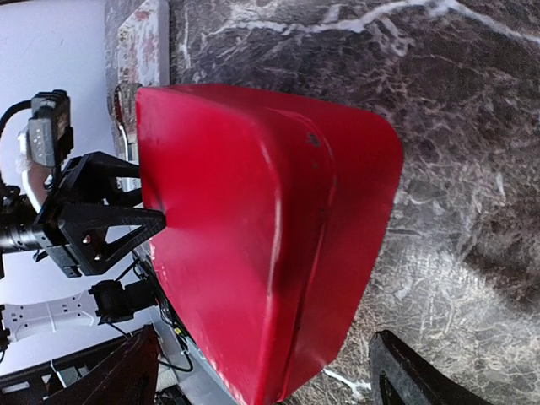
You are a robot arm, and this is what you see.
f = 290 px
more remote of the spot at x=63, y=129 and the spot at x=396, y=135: The spot at x=63, y=129.
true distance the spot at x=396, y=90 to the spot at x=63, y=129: 21.3 centimetres.
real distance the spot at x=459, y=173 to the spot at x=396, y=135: 3.3 centimetres.
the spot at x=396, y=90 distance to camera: 11.1 centimetres.
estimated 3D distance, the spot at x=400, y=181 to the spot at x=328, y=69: 6.8 centimetres.
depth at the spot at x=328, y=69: 13.7 centimetres.
